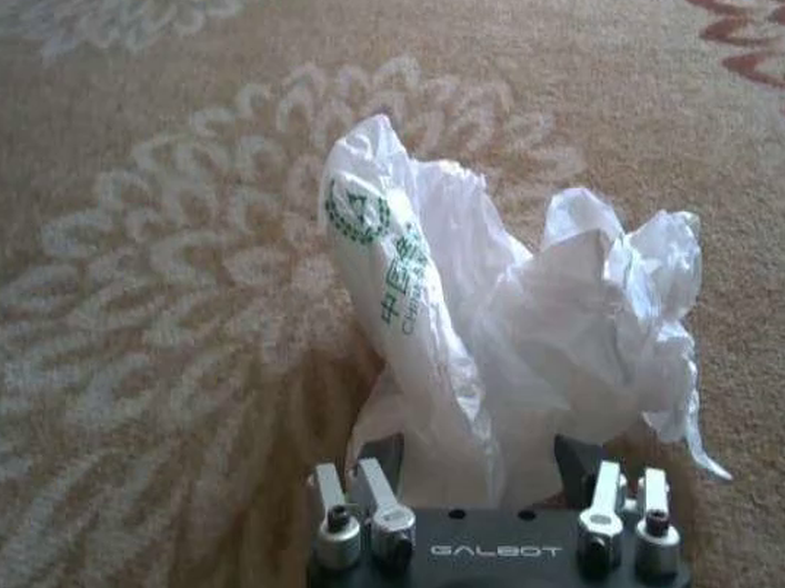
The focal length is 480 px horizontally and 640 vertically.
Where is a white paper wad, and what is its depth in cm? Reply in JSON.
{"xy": [511, 347], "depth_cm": 22.8}
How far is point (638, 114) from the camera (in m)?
0.40
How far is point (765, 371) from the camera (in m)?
0.27
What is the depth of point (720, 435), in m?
0.25
